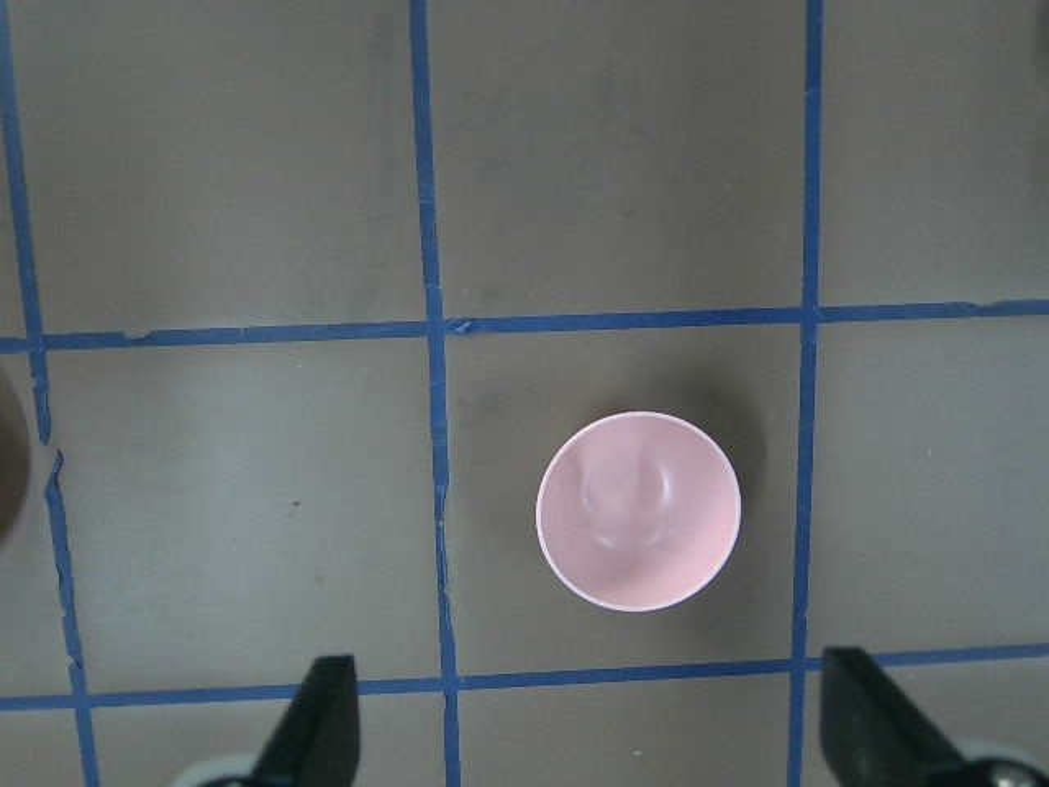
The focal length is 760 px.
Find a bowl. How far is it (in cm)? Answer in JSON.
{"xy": [640, 507], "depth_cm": 49.3}
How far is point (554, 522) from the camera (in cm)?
46.2
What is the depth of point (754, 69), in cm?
45.4
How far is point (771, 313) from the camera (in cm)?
47.9
